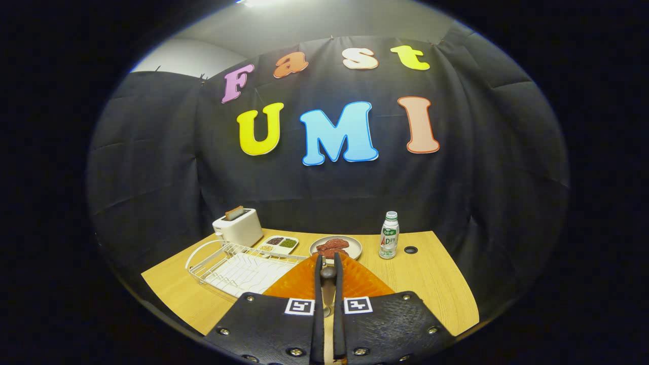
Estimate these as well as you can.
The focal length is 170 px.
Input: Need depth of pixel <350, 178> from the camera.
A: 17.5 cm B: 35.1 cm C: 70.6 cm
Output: C: 70.6 cm
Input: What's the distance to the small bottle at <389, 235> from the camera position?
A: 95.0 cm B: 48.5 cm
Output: B: 48.5 cm
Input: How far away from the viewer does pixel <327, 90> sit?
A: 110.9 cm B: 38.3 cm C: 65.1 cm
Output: C: 65.1 cm
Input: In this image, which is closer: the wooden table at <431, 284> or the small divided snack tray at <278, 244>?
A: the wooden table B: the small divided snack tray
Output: A: the wooden table
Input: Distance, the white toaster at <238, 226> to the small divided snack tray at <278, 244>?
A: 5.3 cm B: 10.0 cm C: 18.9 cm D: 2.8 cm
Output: C: 18.9 cm
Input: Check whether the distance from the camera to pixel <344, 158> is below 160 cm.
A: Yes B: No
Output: A: Yes
